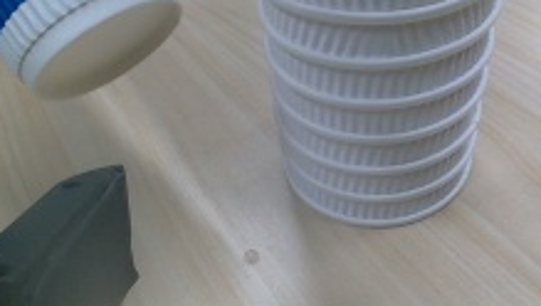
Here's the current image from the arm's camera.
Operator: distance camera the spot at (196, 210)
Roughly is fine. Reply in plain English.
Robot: The spot at (196, 210) appears at a camera distance of 22 centimeters.
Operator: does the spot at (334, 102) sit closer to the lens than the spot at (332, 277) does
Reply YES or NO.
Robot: YES
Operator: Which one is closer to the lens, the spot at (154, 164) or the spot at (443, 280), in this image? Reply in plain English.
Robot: Between the spot at (443, 280) and the spot at (154, 164), the nearer to the camera turns out to be the spot at (443, 280).
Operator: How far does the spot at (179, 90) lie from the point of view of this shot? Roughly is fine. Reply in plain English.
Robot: From the lens, the spot at (179, 90) is about 28 centimeters away.
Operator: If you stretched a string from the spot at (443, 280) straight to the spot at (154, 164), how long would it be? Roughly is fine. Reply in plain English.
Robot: The spot at (154, 164) lies at a distance from the spot at (443, 280) of about 13 centimeters.
